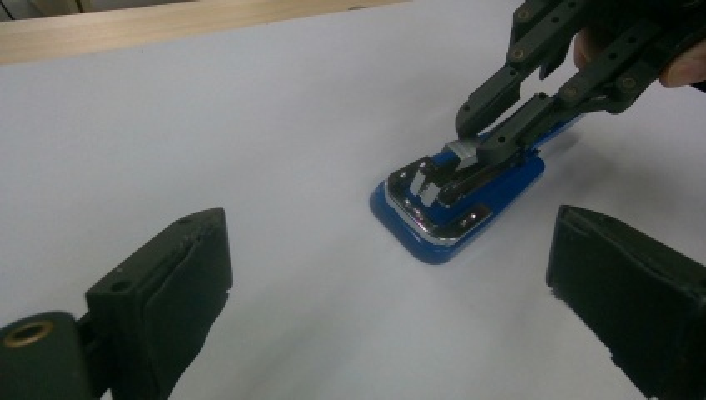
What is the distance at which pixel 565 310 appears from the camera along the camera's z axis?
193mm

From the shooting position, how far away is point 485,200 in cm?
21.4

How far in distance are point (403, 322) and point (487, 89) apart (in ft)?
0.398

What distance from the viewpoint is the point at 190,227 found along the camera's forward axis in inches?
3.09

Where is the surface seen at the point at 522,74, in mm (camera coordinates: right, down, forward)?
(85, -63, 180)

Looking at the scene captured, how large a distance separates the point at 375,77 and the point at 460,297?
19.8cm

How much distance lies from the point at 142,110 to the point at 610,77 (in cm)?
25.7

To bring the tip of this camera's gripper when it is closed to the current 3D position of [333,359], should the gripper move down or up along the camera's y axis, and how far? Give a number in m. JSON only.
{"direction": "down", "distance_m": 0.060}

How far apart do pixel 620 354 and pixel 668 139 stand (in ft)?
1.244

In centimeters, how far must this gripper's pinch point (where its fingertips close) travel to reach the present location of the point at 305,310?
7.3

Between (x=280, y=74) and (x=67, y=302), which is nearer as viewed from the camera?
(x=67, y=302)

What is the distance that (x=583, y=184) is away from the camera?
0.880 feet

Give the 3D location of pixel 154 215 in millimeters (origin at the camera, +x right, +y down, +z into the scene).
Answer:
(-99, 8, 180)

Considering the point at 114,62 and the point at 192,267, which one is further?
the point at 114,62

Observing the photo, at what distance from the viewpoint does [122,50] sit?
0.258m

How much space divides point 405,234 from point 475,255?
0.146ft

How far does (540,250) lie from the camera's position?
217 millimetres

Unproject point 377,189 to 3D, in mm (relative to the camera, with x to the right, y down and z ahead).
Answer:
(14, -6, 210)

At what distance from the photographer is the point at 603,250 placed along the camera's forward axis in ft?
0.232

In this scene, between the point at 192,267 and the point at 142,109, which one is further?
the point at 142,109

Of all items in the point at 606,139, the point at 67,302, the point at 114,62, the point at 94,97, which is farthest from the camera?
the point at 606,139

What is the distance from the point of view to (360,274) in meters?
0.182

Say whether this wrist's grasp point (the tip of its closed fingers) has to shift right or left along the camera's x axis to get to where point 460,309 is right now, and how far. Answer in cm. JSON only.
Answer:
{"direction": "right", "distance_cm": 4.4}

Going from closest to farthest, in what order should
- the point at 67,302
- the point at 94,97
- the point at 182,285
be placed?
the point at 182,285, the point at 67,302, the point at 94,97

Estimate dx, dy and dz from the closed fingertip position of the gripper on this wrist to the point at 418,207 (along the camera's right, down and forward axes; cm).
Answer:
(2.5, -0.4, 8.0)

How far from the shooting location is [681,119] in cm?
37.6

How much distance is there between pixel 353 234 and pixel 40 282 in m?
0.140
